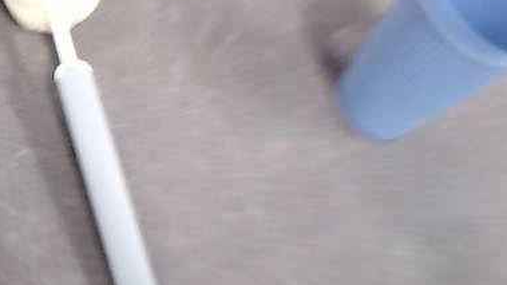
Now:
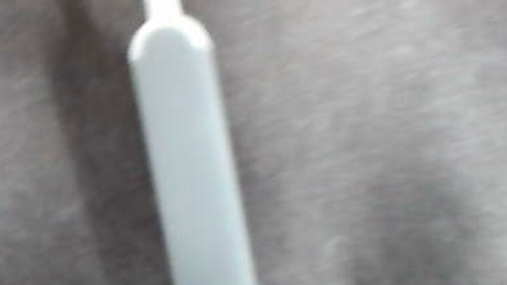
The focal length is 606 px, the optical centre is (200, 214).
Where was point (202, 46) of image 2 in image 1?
[90, 73]
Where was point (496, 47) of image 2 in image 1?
[215, 87]
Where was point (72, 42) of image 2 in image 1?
[20, 77]
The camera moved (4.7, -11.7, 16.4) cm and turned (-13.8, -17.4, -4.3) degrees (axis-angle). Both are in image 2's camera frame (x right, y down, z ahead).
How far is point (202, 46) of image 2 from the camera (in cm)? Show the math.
Same point in image 1: (90, 73)
Lens distortion: small
With the camera's turn undone = (90, 73) rotated by (13.8, 17.4, 4.3) degrees = (293, -94)
Shift in y = -94 − 46 = -140 px
Pixels from centre = -94 − 214 = -308 px
Depth = (focal length × move down − pixels from centre × move ahead) / shift = (606 × (-11.7) − (-308) × 16.4) / (-140) = (-7090.2 − (-5051.2)) / (-140) = -2039 / (-140) = 14.6 cm
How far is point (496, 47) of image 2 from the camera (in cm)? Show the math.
Same point in image 1: (215, 87)
Lens distortion: small
With the camera's turn undone = (215, 87) rotated by (13.8, 17.4, 4.3) degrees = (435, -82)
Shift in y = -82 − 47 = -129 px
Pixels from centre = -82 − 214 = -296 px
Depth = (focal length × move down − pixels from centre × move ahead) / shift = (606 × (-11.7) − (-296) × 16.4) / (-129) = (-7090.2 − (-4854.4)) / (-129) = -2235.8 / (-129) = 17.3 cm
